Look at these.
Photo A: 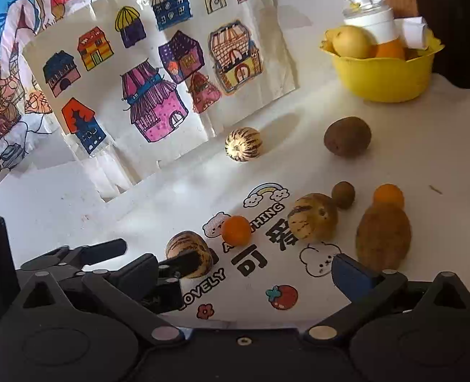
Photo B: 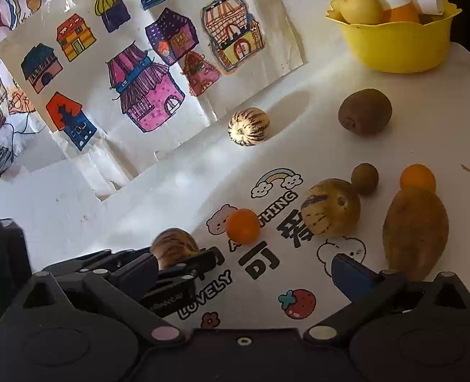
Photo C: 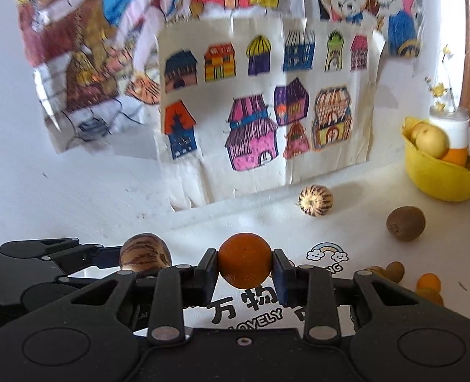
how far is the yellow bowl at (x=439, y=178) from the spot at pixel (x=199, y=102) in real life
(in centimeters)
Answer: about 39.7 centimeters
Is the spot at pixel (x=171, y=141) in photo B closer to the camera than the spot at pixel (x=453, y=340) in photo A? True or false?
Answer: false
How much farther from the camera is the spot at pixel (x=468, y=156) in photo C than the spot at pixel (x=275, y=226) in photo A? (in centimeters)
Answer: 6.3 centimeters
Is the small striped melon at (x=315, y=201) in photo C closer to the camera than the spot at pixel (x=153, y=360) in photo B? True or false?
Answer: false
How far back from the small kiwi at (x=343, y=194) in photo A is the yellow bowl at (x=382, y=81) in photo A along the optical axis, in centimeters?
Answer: about 5.9 centimeters
